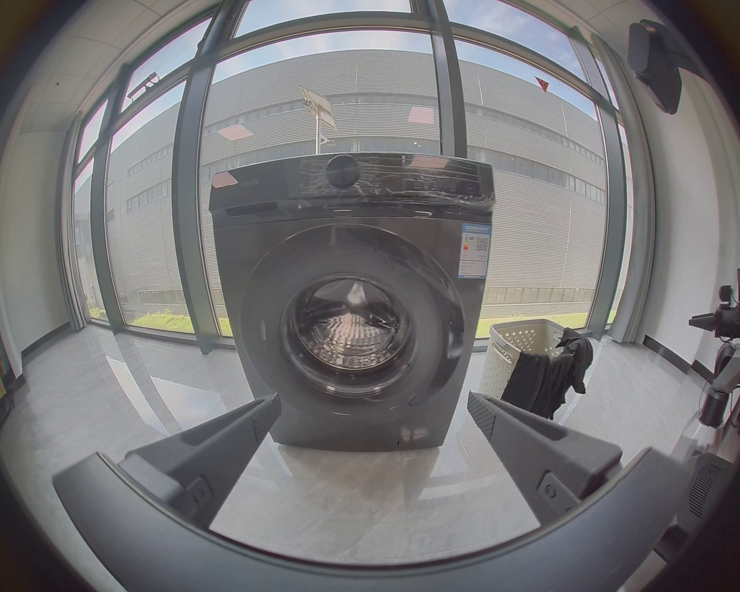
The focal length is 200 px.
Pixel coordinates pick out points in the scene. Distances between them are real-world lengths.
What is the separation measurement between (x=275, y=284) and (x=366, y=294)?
0.183 meters

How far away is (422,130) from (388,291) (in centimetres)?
96.9

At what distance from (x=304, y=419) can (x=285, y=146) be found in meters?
1.216

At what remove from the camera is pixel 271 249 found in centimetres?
36.8

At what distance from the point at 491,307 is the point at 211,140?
6.559ft

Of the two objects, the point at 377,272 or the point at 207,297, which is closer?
the point at 377,272

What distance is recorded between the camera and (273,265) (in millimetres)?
354

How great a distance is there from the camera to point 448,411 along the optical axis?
0.504 m

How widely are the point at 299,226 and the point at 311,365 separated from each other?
0.329 meters

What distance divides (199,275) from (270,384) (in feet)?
3.428

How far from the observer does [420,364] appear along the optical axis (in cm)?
45.4

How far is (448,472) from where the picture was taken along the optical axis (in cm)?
48.0

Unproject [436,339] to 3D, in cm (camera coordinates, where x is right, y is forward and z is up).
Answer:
(14.9, 43.1, -9.8)

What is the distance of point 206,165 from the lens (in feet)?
2.818

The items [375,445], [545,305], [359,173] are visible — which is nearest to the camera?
[359,173]

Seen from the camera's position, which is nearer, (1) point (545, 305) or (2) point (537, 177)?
(2) point (537, 177)

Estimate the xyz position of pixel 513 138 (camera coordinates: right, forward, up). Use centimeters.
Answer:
(80.2, 77.9, 87.9)

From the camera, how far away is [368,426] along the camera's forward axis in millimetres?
516

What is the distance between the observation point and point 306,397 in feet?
1.583

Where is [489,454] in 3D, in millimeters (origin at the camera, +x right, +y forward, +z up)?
(417, 513, -553)

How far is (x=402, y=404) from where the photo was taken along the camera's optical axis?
1.604 ft

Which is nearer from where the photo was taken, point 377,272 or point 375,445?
point 377,272

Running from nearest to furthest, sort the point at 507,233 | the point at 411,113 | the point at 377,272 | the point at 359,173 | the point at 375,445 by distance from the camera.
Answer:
the point at 359,173 → the point at 377,272 → the point at 375,445 → the point at 411,113 → the point at 507,233
